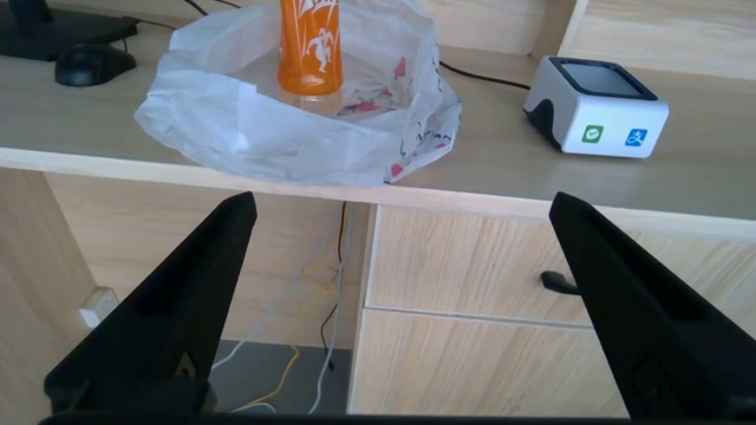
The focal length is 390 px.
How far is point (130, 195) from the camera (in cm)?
86.7
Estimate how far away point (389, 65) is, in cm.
46.7
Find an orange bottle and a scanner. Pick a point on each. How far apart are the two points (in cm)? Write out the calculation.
Orange bottle: pixel (311, 47), depth ~ 36.7 cm
Scanner: pixel (598, 105), depth ~ 35.2 cm
Difference across the image ~ 27.5 cm
Depth difference = 36.7 - 35.2 = 1.5 cm
Distance = sqrt(difference across the image**2 + depth difference**2) = sqrt(27.5**2 + 1.5**2) = 27.5 cm
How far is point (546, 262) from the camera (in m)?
0.364
